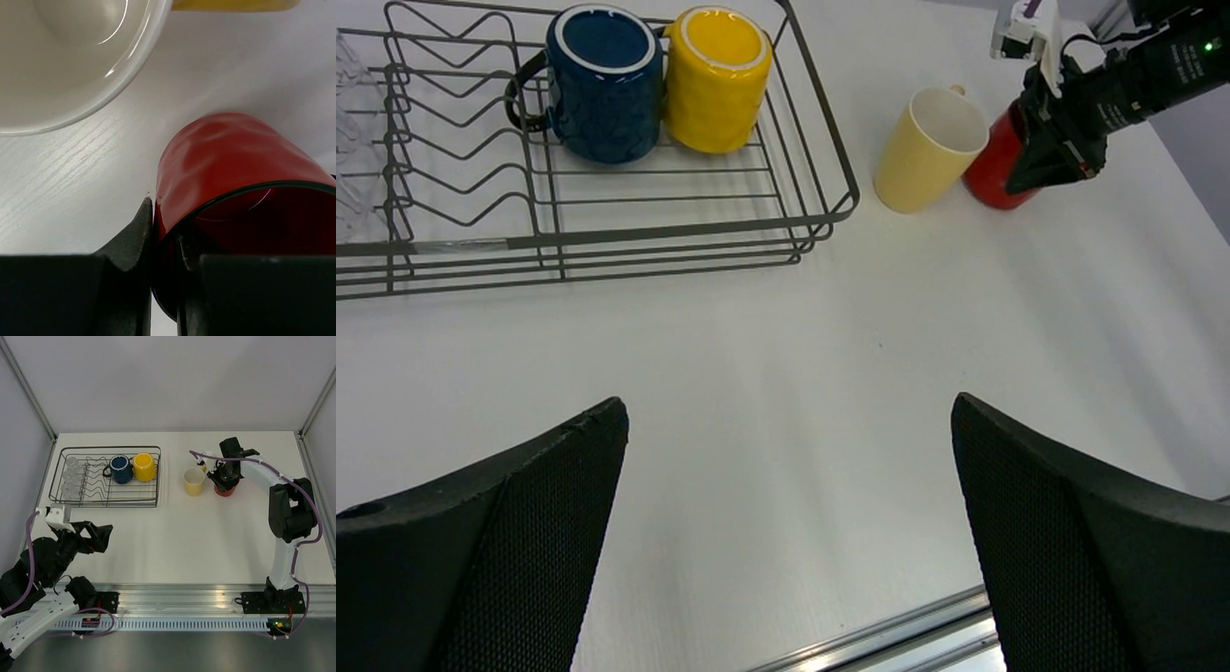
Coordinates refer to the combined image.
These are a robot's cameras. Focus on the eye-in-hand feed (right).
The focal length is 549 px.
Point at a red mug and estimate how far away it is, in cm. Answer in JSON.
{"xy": [993, 175], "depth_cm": 56.8}
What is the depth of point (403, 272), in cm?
38.7
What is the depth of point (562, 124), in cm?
42.9
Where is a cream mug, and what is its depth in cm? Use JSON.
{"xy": [930, 148], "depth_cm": 47.3}
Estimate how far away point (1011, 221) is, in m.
0.60
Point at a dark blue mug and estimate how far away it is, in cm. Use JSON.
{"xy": [608, 84], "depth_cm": 39.0}
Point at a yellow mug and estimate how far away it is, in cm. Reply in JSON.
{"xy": [717, 78], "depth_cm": 42.4}
